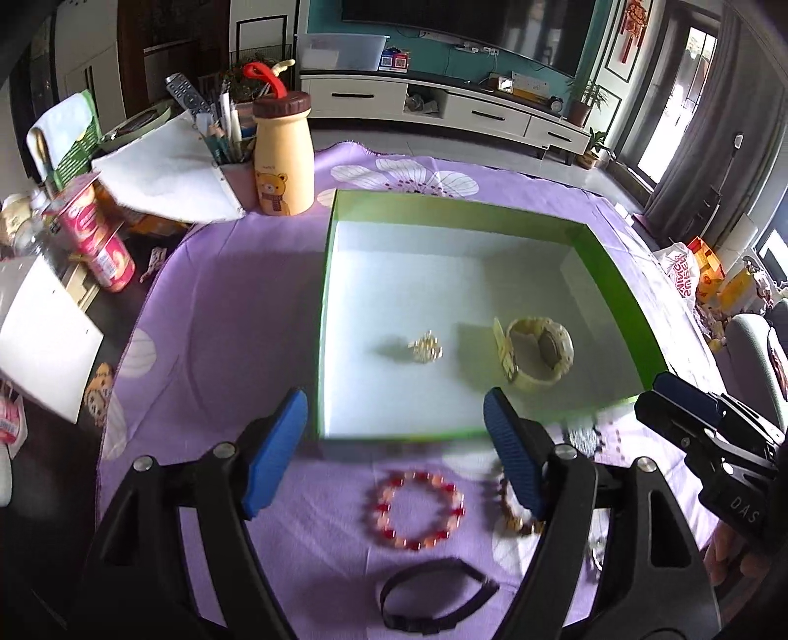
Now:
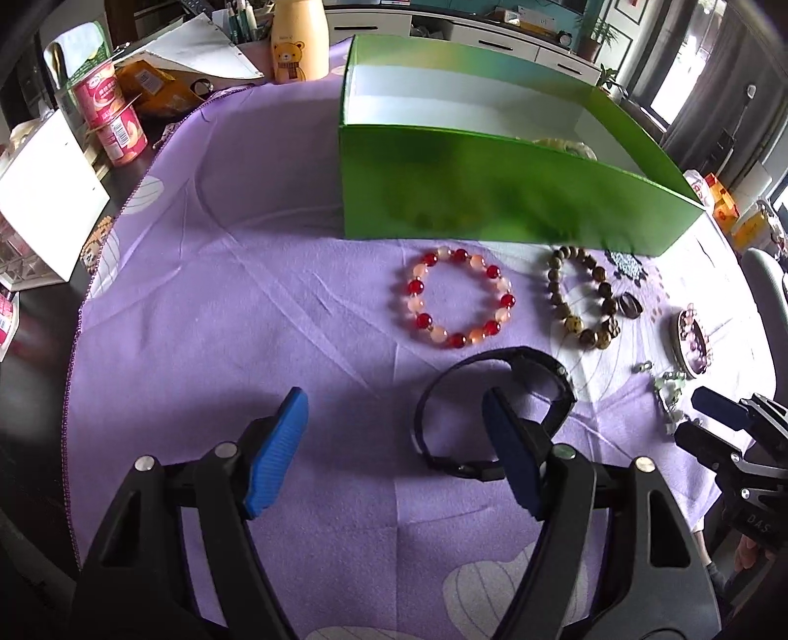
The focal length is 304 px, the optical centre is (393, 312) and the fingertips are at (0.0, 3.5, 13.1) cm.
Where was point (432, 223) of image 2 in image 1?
[401, 448]
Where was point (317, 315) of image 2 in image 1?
[308, 525]
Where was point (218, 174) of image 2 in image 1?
[206, 355]
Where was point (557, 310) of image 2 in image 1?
[502, 510]
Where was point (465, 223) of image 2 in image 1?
[431, 445]
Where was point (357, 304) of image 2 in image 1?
[339, 519]
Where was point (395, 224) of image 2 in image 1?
[368, 450]
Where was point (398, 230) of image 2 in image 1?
[371, 455]
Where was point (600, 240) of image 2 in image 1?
[560, 426]
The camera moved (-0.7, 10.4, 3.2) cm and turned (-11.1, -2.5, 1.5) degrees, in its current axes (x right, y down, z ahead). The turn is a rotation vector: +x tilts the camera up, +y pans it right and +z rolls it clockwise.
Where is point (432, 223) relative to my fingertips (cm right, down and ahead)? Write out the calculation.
Match in image 1: (401, 448)
Lens distortion: too large to triangulate
Depth ≈ 15.7 cm
Right of the camera ≈ 2.1 cm
Down from the camera ≈ -4.8 cm
Offset = (right, down, depth) - fingertips = (2.1, -4.8, 15.7) - (0.0, 3.5, 13.1) = (2.1, -8.3, 2.6) cm
Would the fingertips close on that exact spot? no
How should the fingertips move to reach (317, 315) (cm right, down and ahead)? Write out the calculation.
Match in image 1: (308, 525)
Lens distortion: too large to triangulate
Depth ≈ 14.5 cm
Right of the camera = (x - centre x) * depth / focal length = (317 - 393) * 14.5 / 304 = -3.6 cm
Down from the camera = (y - centre y) * depth / focal length = (315 - 312) * 14.5 / 304 = 0.1 cm
Offset = (right, down, depth) - fingertips = (-3.6, 0.1, 14.5) - (0.0, 3.5, 13.1) = (-3.6, -3.4, 1.4) cm
Would the fingertips close on that exact spot? no
